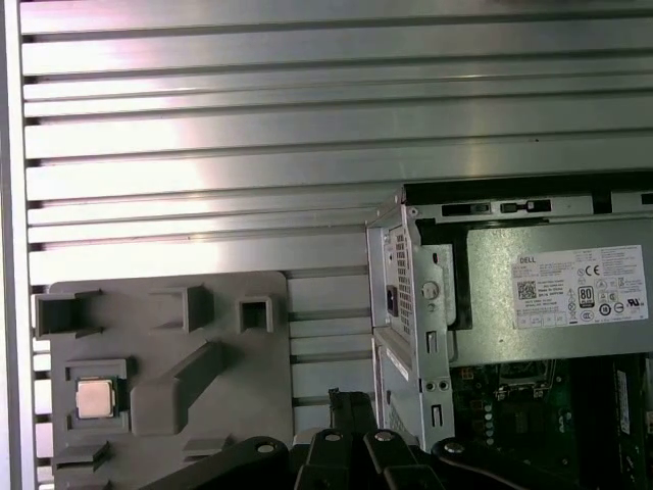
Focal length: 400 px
the spot at column 252, row 92 distance from lens: 38.7 centimeters
camera range to the spot at column 241, row 101: 38.6 centimeters
depth reading for the spot at column 180, row 157: 38.3 centimeters
camera depth of the spot at column 428, row 373: 20.8 centimeters
lens-to-spot at column 92, row 147 distance: 38.1 centimeters
measured distance the spot at column 252, row 92 to the spot at column 241, row 101: 1.4 centimeters
